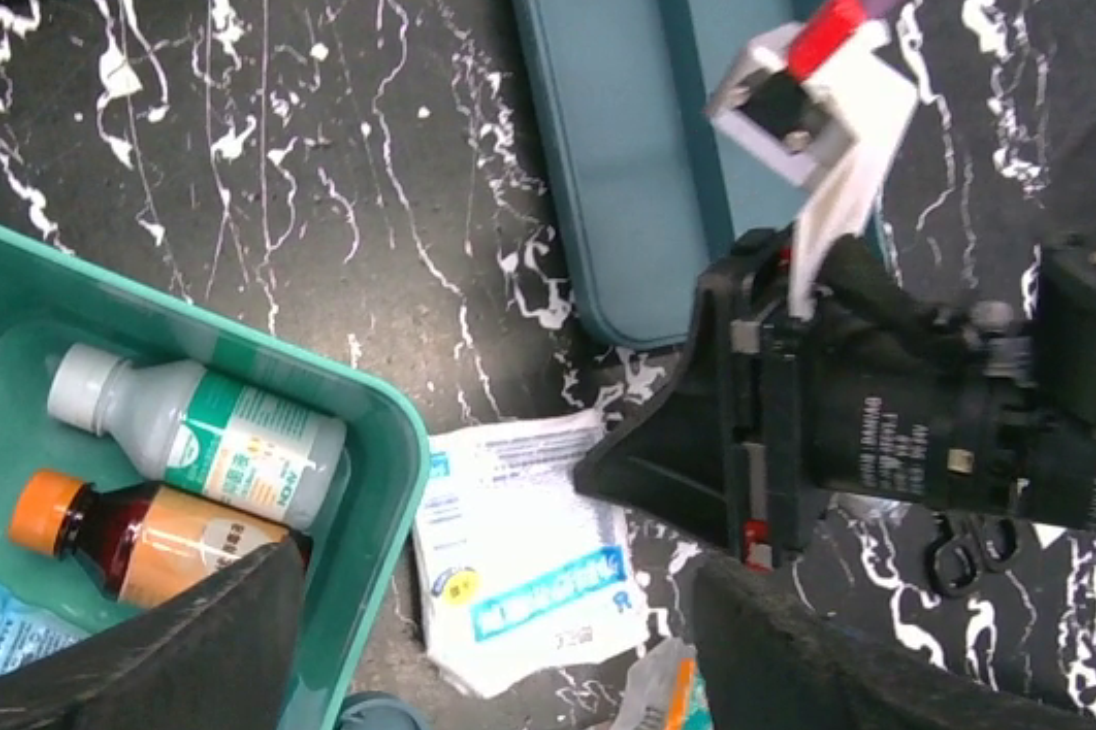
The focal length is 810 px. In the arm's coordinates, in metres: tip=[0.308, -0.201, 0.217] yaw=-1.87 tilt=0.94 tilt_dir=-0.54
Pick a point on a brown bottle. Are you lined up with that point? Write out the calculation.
Brown bottle: at (147, 541)
Where the gripper would land if lowered straight down: (412, 543)
Offset right in the picture ≈ -0.075 m
Offset up in the picture ≈ -0.004 m
Picture right, in the arm's axes = (cos(yaw), sin(yaw)) = (cos(-1.87), sin(-1.87)) = (-0.295, -0.956)
Picture up, in the arm's axes = (-sin(yaw), cos(yaw)) = (0.956, -0.295)
Move = offset right · picture right + offset up · picture up = -0.075 · (-0.295, -0.956) + (-0.004) · (0.956, -0.295) = (0.018, 0.073) m
Target = tip + move = (0.308, -0.201) + (0.018, 0.073) = (0.326, -0.128) m
Distance to move = √(0.018² + 0.073²) = 0.075 m
Lined up (within 0.02 m)? 0.075 ≥ 0.02, so no
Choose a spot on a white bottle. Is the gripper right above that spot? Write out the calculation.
White bottle: at (223, 440)
Where the gripper would land if lowered straight down: (412, 543)
Offset right in the picture ≈ -0.051 m
Offset up in the picture ≈ 0.032 m
Picture right, in the arm's axes = (cos(yaw), sin(yaw)) = (cos(-1.87), sin(-1.87)) = (-0.295, -0.956)
Picture up, in the arm's axes = (-sin(yaw), cos(yaw)) = (0.956, -0.295)
Move = offset right · picture right + offset up · picture up = -0.051 · (-0.295, -0.956) + 0.032 · (0.956, -0.295) = (0.046, 0.039) m
Target = tip + move = (0.308, -0.201) + (0.046, 0.039) = (0.354, -0.162) m
Distance to move = √(0.046² + 0.039²) = 0.060 m
Lined up (within 0.02 m)? 0.060 ≥ 0.02, so no
